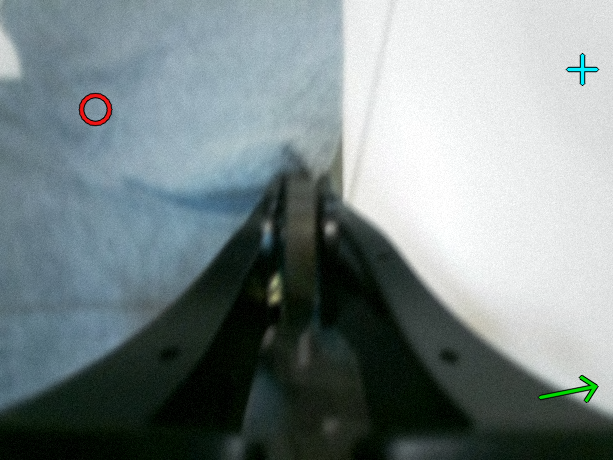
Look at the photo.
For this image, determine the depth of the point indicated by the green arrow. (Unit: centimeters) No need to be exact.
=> 14 cm from the camera.
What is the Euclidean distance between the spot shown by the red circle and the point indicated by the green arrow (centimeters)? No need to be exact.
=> That's roughly 25 cm.
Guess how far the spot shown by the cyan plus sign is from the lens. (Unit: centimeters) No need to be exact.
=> 16 cm, roughly.
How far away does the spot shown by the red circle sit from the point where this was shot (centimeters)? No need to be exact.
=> Depth: 16 cm.
